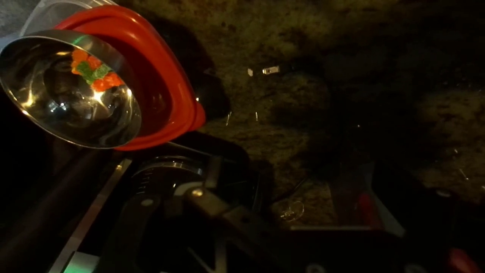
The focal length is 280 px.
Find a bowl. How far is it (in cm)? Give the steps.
Position in the image: (68, 79)
Edges: (70, 30), (70, 142)
Apparent span = 142 - 30 = 112 px
Physical span ≈ 11.4 cm
Depth = focal length · physical span / apparent span = 280 · 11.4 / 112 = 28.5 cm
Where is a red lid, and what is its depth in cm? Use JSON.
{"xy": [172, 112], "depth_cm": 31.0}
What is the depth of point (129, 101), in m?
0.275
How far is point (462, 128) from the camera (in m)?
0.421
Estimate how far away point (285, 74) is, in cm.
38.4
